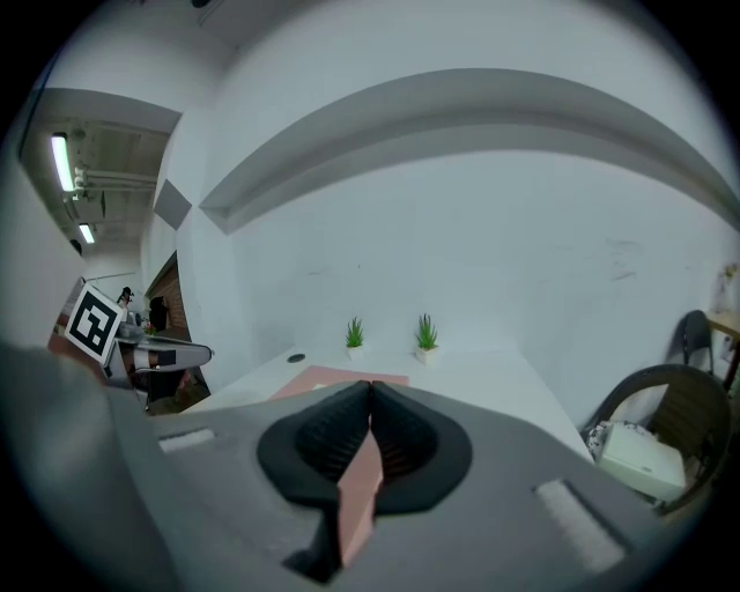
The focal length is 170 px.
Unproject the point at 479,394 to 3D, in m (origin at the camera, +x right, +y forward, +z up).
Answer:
(0.232, 0.309, -0.215)

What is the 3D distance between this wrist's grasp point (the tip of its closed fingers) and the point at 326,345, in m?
0.566

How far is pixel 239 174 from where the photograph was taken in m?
0.527

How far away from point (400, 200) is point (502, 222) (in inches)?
11.35

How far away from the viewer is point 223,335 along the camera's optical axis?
0.764 meters

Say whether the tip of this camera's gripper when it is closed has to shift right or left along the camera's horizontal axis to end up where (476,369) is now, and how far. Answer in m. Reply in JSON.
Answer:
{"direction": "right", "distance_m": 0.281}

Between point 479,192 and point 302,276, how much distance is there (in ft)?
2.082

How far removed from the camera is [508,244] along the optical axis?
0.384 m

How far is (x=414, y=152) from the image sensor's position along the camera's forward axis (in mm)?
426

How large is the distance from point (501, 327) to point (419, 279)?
0.274m

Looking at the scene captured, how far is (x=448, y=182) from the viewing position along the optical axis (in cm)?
41.2

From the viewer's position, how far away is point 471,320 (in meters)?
0.448

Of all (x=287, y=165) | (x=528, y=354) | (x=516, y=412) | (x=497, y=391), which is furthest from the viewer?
(x=287, y=165)

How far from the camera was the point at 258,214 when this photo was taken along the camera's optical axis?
67.6 cm

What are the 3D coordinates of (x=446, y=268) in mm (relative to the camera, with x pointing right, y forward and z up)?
(207, 452, 71)

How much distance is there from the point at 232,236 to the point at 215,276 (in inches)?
9.24

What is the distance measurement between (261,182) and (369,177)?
53.5 centimetres

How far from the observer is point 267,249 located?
2.220 feet

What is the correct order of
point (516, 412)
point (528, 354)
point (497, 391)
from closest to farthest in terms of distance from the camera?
point (516, 412), point (497, 391), point (528, 354)

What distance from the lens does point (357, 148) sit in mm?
481

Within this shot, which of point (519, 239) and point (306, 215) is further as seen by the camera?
point (306, 215)

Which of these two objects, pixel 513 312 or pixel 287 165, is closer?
pixel 513 312

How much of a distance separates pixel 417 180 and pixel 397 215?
11.9 cm

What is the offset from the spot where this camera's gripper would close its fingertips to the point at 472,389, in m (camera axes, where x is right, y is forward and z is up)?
(0.235, 0.226, -0.159)

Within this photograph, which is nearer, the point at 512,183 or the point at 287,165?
the point at 512,183

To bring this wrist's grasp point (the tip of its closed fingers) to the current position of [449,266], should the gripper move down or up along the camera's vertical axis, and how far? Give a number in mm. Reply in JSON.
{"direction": "up", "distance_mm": 130}

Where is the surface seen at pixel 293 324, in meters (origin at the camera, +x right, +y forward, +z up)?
(-0.321, 0.680, -0.121)
